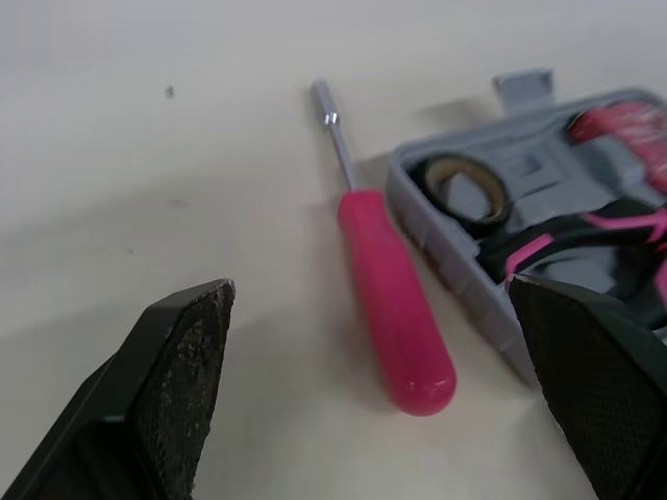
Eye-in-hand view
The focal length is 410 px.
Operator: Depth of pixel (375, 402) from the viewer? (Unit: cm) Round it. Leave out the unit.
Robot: 13
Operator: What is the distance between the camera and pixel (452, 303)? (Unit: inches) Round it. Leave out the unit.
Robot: 6
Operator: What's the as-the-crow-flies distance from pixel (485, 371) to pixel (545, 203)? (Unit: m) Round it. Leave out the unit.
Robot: 0.09
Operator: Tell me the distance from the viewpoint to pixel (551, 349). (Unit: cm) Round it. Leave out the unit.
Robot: 8
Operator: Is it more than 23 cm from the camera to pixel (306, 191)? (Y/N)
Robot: N
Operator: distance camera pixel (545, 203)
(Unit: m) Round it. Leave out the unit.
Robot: 0.19
